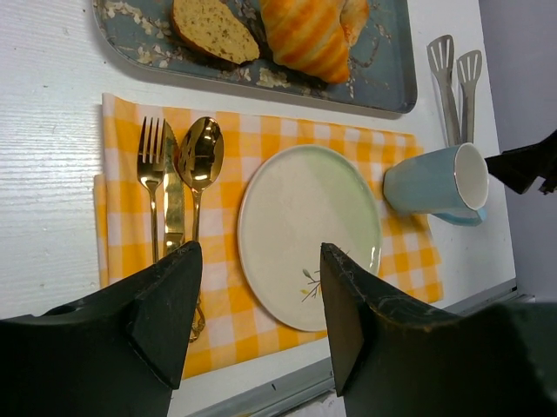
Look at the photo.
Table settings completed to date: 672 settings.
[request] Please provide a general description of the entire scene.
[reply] The photo shows a table setting viewed from a gripper, with a fork, a knife, a spoon and a pale plate arranged on a yellow-and-white checked cloth. A tray holding bread and a croissant-shaped pastry lies beyond the cloth, and a light blue mug lies to the right. The dark fingers of the gripper are visible at the lower edge.
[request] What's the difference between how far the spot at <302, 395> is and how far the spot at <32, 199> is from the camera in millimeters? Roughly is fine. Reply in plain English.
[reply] In this image, the spot at <302, 395> is behind the spot at <32, 199> by roughly 123 mm.
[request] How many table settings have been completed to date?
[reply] A total of 672 table settings have been completed to date.
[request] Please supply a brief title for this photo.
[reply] Table Setting with Bread and Mug
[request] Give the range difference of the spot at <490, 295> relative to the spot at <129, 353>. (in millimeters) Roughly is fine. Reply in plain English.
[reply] The depth of the spot at <490, 295> exceeds that of the spot at <129, 353> by 565 mm.
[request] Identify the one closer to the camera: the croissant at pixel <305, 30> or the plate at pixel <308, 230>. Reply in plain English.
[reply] Of the two, the croissant at pixel <305, 30> and the plate at pixel <308, 230>, the one nearest the camera is the croissant.
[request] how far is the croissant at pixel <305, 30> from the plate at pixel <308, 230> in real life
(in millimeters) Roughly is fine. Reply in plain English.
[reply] The distance from the plate at pixel <308, 230> to the croissant at pixel <305, 30> is 210 mm.
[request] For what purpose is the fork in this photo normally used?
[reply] A fork is normally used for picking up food and bringing it to the mouth.
